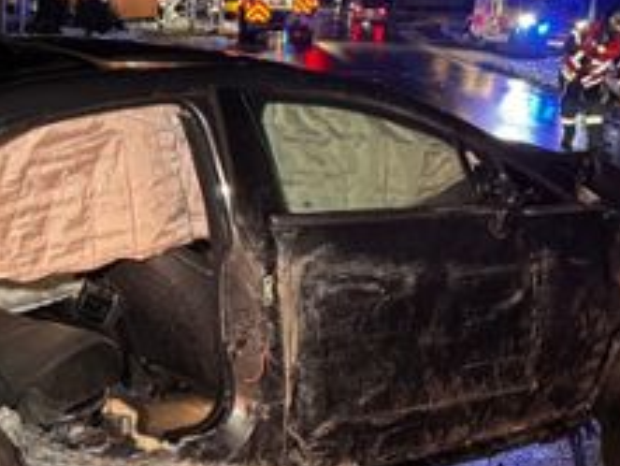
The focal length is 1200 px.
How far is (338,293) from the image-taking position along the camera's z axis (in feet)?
12.5

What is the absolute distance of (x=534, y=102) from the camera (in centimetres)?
2159

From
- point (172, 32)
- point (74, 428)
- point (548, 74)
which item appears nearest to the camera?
point (74, 428)

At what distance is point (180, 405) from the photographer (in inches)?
155

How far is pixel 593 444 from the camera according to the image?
5363mm

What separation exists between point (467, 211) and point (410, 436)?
0.79 m

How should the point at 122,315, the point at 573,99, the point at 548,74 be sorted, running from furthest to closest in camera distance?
the point at 548,74
the point at 573,99
the point at 122,315

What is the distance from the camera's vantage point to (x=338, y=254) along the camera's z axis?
12.5 feet

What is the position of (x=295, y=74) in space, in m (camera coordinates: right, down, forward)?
(-0.06, -0.52, 4.06)

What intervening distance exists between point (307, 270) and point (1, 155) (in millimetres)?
993

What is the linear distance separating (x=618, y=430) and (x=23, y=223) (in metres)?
3.07

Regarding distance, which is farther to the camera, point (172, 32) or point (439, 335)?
point (172, 32)

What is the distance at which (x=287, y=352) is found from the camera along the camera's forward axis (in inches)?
146

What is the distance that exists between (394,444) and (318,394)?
40cm

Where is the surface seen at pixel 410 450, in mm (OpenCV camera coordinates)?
(331, 733, 4115)

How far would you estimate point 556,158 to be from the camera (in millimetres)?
5231

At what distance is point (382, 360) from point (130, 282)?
948mm

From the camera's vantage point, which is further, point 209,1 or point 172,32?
point 209,1

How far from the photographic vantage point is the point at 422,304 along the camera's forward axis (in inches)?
160

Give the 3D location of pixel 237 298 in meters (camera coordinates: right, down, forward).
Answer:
(-0.23, 0.20, 3.68)

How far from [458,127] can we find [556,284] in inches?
26.5

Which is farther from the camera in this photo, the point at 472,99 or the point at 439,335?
the point at 472,99

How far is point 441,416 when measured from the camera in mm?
4194
